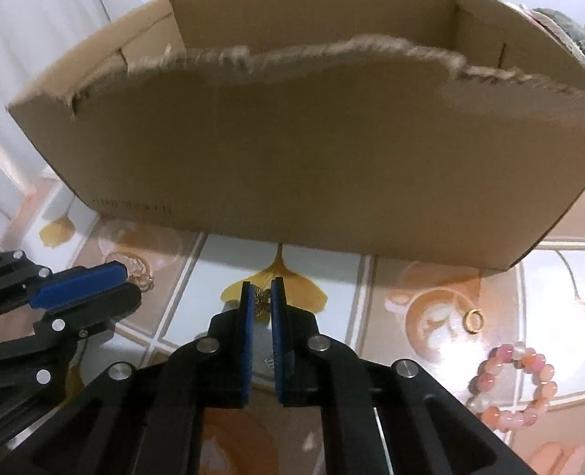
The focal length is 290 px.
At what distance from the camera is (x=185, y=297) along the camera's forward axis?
0.146 metres

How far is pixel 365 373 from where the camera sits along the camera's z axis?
70 mm

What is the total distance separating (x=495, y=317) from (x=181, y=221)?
7.38 inches

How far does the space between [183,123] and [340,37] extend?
0.739 ft

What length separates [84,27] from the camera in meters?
0.876

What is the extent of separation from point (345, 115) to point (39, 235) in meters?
0.267

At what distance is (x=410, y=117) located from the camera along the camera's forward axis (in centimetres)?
7.1

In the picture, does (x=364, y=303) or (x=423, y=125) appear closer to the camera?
(x=423, y=125)

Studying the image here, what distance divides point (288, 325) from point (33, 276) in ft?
0.443

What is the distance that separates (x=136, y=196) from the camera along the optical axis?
0.145m

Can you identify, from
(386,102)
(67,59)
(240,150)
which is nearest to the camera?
(386,102)

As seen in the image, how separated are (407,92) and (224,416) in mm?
144

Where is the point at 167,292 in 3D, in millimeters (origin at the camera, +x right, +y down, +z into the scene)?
(-70, 32, 149)

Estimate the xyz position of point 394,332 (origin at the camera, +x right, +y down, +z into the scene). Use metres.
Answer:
(0.050, 0.046, 0.127)

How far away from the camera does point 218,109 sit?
0.081 meters

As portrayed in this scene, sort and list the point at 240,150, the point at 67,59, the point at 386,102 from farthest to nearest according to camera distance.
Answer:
the point at 67,59
the point at 240,150
the point at 386,102

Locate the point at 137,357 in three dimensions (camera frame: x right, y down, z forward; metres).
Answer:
(-0.082, 0.067, 0.128)

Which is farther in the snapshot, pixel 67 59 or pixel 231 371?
pixel 67 59

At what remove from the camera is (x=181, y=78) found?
7.1cm

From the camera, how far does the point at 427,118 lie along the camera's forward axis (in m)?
0.070

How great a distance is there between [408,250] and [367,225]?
0.030m

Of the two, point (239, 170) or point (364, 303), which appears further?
point (364, 303)

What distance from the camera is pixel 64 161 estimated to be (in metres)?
0.125
